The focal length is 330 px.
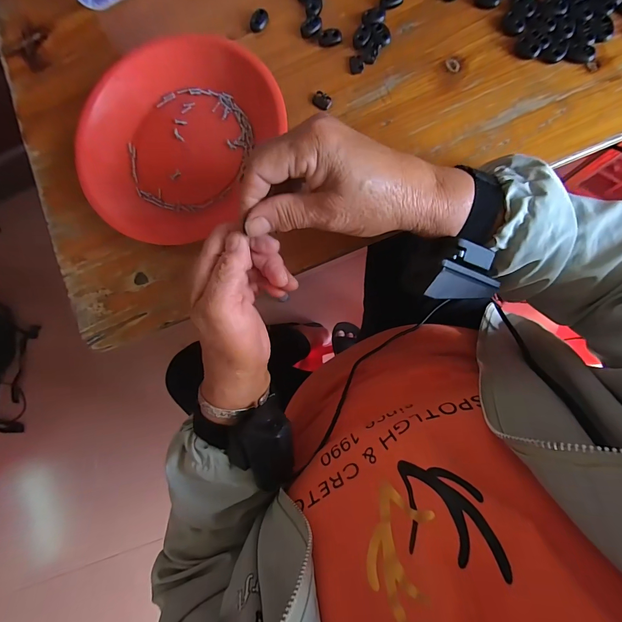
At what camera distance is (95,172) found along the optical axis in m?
0.32

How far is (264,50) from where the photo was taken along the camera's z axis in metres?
0.33

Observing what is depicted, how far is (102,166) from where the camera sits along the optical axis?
31.9cm

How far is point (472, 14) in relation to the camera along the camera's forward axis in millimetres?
306

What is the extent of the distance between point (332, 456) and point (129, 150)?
0.34 metres

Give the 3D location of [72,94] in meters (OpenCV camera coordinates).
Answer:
(-0.243, -0.220, 0.340)

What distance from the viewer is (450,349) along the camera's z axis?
339mm

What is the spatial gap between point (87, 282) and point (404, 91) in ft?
1.16

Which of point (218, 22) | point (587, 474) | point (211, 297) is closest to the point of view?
point (587, 474)

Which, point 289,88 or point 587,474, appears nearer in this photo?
point 587,474

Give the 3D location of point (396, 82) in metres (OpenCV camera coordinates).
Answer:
(0.079, -0.212, 0.310)

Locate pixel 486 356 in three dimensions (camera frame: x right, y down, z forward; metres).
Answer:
(0.159, 0.042, 0.303)

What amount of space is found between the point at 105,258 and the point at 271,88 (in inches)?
8.76

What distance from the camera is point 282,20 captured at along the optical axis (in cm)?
32.6

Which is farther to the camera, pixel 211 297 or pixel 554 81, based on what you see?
pixel 554 81

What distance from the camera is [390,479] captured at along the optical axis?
0.21 meters

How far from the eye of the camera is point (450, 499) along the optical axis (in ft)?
0.57

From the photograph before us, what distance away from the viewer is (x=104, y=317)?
326mm

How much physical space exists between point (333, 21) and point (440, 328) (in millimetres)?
341

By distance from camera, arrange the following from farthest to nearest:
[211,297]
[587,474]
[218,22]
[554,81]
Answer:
[218,22]
[554,81]
[211,297]
[587,474]

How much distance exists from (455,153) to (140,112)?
0.30m

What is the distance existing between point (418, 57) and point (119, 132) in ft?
0.96

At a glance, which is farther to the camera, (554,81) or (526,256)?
(554,81)
